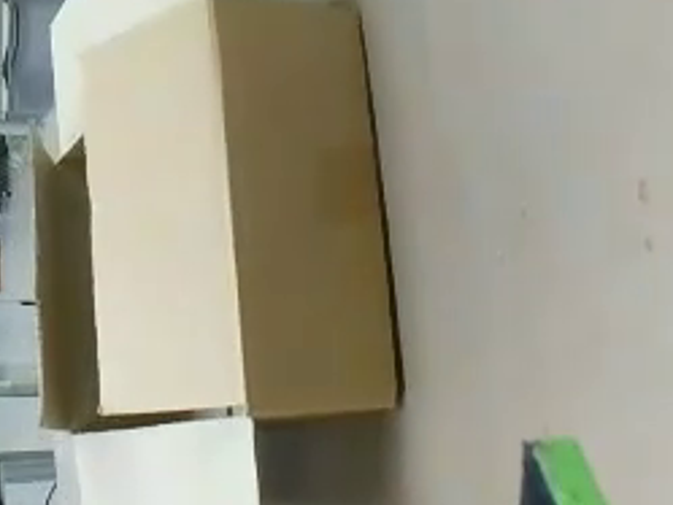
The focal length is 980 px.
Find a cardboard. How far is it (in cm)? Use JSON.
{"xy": [236, 209], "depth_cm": 52.6}
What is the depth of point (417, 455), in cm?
53.4
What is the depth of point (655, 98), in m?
0.386
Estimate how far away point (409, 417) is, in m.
0.541
